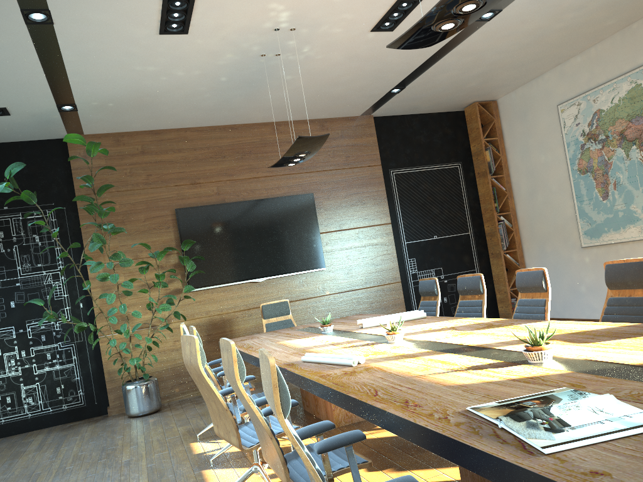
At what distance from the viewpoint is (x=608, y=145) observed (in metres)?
7.22

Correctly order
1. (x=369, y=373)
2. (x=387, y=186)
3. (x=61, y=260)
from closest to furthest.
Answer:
(x=369, y=373) → (x=61, y=260) → (x=387, y=186)

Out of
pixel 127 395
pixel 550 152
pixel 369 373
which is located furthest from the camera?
pixel 550 152

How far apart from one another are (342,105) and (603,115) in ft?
11.4

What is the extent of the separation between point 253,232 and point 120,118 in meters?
2.30

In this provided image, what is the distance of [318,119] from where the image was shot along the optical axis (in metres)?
8.48

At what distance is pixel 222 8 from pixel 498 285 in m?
6.31

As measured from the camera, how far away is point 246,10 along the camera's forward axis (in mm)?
4801

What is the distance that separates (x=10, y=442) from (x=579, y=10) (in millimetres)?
8134

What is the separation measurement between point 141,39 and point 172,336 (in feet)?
13.1

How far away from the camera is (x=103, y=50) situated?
509 cm

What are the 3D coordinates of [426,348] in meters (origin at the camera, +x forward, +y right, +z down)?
(3.53, 0.66, 0.52)

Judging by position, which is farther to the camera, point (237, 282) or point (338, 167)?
point (338, 167)

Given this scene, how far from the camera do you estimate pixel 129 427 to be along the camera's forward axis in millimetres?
6360

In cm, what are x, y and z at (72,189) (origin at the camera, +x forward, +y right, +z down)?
(739, -331, -103)

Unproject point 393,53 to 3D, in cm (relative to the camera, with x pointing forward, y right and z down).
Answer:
(633, 82, -243)

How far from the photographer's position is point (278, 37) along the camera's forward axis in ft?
17.8

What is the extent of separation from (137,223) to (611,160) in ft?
20.7

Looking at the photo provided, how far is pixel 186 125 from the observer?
25.4ft

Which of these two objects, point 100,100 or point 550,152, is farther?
point 550,152

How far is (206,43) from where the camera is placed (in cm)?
530

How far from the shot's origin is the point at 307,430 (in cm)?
253

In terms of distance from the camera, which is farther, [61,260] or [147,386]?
[61,260]
